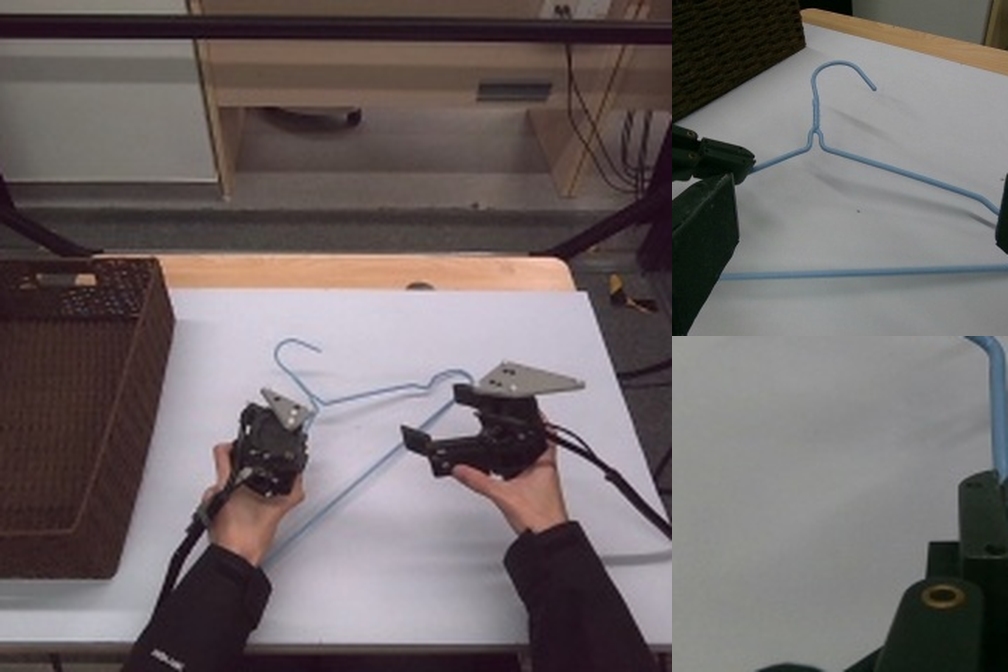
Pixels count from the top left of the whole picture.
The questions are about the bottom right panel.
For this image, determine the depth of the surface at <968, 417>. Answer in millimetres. Its depth is about 161 millimetres.
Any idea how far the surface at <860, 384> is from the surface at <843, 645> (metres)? My estimate is 0.087 metres.
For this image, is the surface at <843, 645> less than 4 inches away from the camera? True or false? False
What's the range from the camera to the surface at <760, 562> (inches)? 6.3 inches.
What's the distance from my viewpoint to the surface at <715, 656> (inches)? It's about 6.0 inches away.
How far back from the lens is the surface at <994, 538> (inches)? Maybe 3.1 inches.
